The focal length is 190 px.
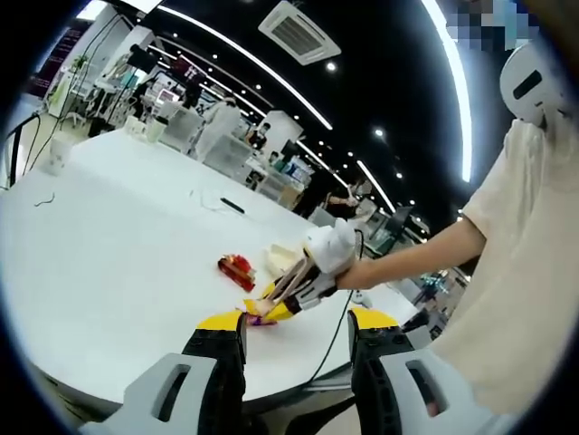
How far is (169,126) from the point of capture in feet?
4.307

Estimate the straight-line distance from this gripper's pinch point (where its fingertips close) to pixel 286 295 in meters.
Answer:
0.189

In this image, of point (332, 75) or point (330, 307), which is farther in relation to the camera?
point (332, 75)

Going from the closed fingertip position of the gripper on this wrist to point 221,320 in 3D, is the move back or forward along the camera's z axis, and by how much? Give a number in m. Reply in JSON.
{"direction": "back", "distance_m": 0.038}

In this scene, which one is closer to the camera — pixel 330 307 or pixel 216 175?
pixel 330 307

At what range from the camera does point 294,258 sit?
2.211 feet

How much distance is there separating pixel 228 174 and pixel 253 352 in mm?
1988

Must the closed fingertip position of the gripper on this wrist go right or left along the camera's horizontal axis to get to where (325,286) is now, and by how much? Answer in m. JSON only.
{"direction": "right", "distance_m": 0.052}

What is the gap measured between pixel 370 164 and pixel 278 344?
5.255 metres

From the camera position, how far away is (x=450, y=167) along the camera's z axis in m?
2.580

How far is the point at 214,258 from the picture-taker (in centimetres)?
40.6

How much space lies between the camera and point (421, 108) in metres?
2.030

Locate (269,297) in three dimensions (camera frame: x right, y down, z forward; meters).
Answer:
(-0.044, 0.133, 0.319)

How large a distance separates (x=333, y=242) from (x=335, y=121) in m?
4.624

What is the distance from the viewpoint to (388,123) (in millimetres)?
2969

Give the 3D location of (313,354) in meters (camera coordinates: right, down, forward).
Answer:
(0.039, 0.265, 0.318)

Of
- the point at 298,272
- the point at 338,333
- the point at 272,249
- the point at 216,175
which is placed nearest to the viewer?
the point at 298,272

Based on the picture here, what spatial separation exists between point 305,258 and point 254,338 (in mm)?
165

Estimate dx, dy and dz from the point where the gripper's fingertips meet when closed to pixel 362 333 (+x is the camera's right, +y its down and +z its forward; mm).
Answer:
(35, 3, -47)

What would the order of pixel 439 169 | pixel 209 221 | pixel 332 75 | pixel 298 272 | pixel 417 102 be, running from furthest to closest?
pixel 439 169
pixel 332 75
pixel 417 102
pixel 209 221
pixel 298 272

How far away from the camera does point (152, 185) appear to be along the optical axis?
0.459m

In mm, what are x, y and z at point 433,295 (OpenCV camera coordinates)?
(3793, 1990, 3897)

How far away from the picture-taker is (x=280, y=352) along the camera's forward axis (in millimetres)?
283

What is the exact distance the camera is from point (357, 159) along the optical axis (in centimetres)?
485.5

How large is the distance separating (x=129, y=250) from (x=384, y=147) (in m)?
4.552

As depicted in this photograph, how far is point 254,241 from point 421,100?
2956mm

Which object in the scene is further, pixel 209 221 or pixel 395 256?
pixel 209 221
